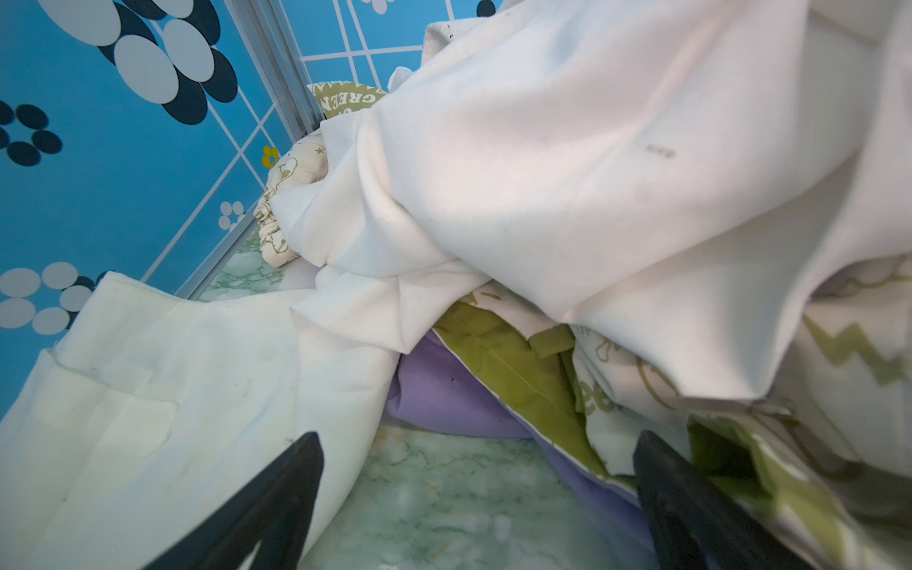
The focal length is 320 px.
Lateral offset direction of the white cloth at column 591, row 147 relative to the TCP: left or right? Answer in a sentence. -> With respect to the fingers, the white cloth at column 591, row 147 is located on the right.
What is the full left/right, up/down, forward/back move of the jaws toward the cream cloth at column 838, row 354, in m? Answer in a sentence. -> The three-part move needed to put the fingertips on the cream cloth at column 838, row 354 is 0.075 meters to the right, 0.045 meters up and 0.012 meters back.
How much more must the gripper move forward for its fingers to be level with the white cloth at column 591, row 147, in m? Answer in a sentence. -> The gripper's remaining advance to be level with the white cloth at column 591, row 147 is 0.026 meters.
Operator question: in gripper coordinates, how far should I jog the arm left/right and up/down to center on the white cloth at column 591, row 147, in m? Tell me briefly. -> Move 0.033 meters to the right and 0.077 meters up.
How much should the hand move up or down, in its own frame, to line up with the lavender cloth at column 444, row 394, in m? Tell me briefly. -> It's 0.028 meters down.
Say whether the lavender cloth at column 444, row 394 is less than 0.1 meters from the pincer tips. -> yes
